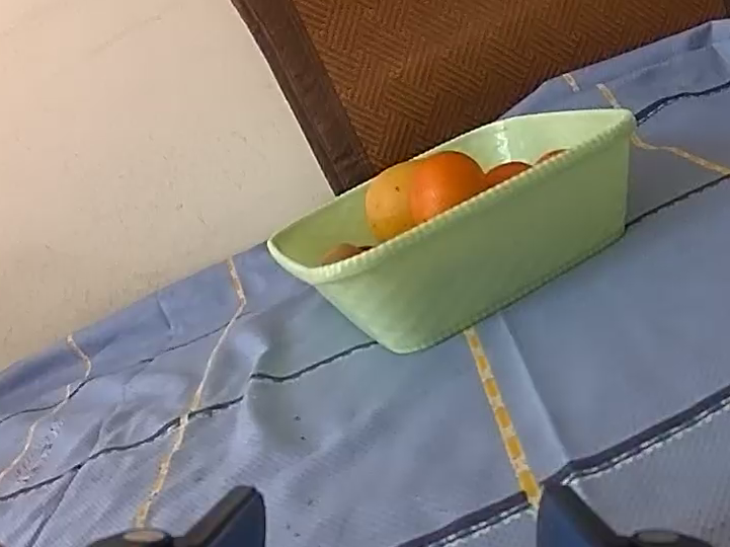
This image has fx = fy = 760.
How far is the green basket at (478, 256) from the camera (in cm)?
34.5
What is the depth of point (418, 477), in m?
0.247
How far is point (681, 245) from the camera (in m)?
0.312
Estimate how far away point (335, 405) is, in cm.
31.9
